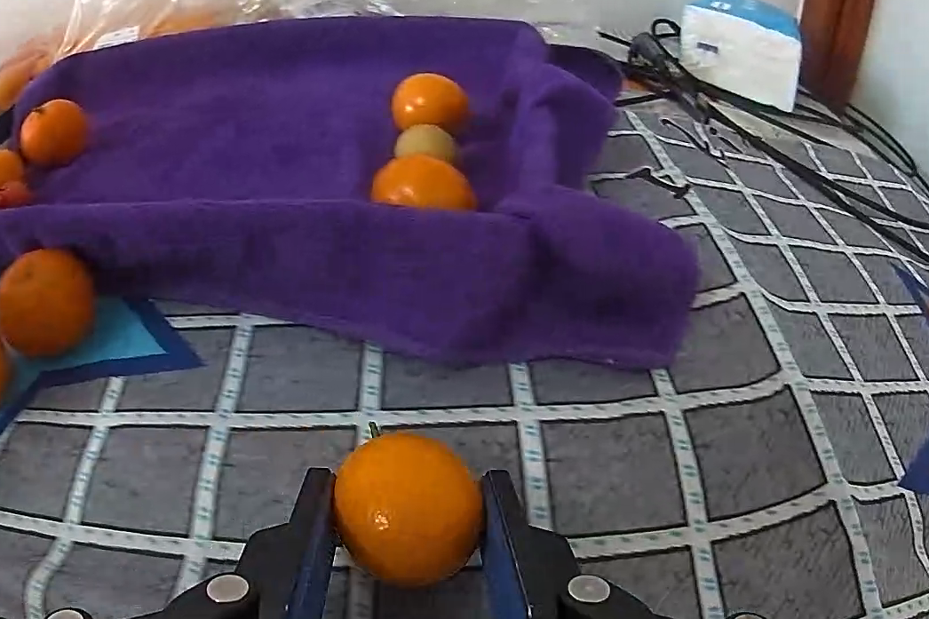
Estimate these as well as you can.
Would an on-camera flash light the orange at (x=404, y=493) more strongly than the small yellow-green round fruit at (x=419, y=140)?
yes

If the camera focused exactly on the small yellow-green round fruit at (x=419, y=140), would the orange at (x=404, y=493) be blurred because it lies in front of the focus or behind the focus?
in front of the focus

